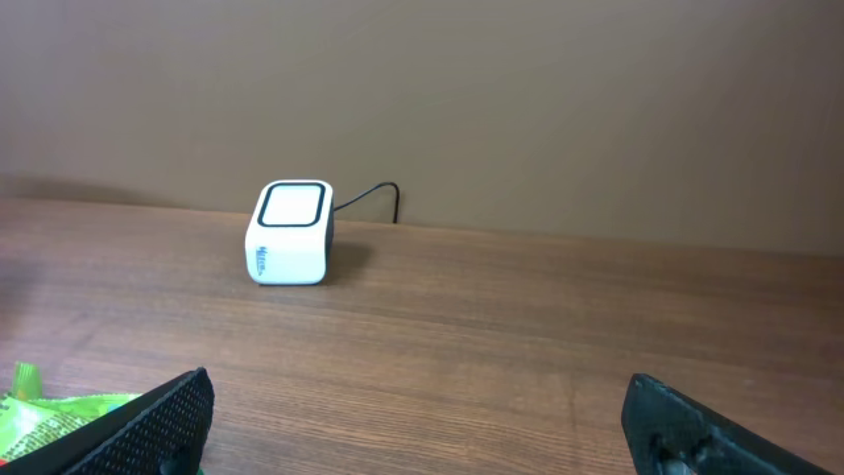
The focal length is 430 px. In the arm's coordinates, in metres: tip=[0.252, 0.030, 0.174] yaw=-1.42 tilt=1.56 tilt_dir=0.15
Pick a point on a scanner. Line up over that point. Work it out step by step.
Scanner: at (292, 234)
Going straight down, the gripper lands: below the image
Offset right in the image: about -0.139 m
Offset up in the image: about 0.359 m
Image right, in the arm's axes = (cos(yaw), sin(yaw)) = (cos(-1.42), sin(-1.42)) = (0.150, -0.989)
Image up, in the arm's axes = (-sin(yaw), cos(yaw)) = (0.989, 0.150)
Move = offset right * image right + offset up * image up = -0.139 * (0.150, -0.989) + 0.359 * (0.989, 0.150) = (0.334, 0.191) m
New position = tip + move = (0.252, 0.030) + (0.334, 0.191) = (0.586, 0.221) m
Distance to move = sqrt(0.334^2 + 0.191^2) = 0.385 m
Lined up before the move (within 0.02 m)? 0.385 >= 0.02, so no
